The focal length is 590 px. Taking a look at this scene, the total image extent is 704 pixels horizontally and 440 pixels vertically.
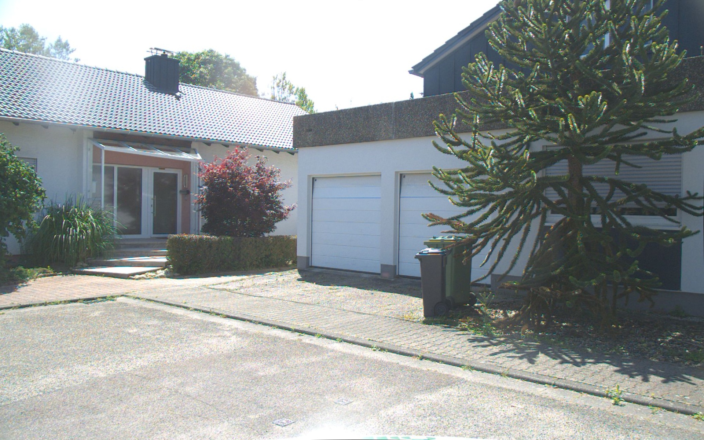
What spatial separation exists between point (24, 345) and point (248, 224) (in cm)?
1039

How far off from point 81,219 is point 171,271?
2681 mm

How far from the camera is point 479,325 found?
8221 mm

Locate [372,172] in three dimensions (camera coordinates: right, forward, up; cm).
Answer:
(32, 1301, 93)

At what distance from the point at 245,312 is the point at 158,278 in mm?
5644

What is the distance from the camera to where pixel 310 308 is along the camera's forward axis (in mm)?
9364

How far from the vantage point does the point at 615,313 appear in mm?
7966

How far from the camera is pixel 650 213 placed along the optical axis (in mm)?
9210

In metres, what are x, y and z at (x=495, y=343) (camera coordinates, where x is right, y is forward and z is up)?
(1.63, 7.04, -1.44)

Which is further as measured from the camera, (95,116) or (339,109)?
(95,116)

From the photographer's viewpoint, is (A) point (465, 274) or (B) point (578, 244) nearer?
(B) point (578, 244)

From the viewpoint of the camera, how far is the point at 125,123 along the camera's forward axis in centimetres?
1727

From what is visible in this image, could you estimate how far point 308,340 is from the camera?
734cm

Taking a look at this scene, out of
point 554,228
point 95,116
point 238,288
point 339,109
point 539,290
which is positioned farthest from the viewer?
point 95,116

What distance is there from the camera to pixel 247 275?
49.2ft

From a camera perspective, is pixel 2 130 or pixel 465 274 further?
pixel 2 130

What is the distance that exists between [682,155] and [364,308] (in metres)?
5.27

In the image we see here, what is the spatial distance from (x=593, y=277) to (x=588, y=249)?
575 mm

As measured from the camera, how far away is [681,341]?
705 centimetres

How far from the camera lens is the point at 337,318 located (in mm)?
8574

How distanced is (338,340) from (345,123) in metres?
6.92

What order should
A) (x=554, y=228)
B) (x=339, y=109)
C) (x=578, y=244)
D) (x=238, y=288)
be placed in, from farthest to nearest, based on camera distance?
1. (x=339, y=109)
2. (x=238, y=288)
3. (x=554, y=228)
4. (x=578, y=244)

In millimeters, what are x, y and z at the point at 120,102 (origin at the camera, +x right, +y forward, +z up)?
(-7618, 19002, 3489)
